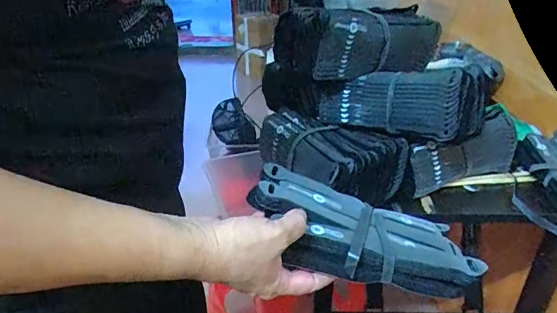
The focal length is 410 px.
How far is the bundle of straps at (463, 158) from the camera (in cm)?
60.5
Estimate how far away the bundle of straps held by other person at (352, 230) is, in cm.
40.8
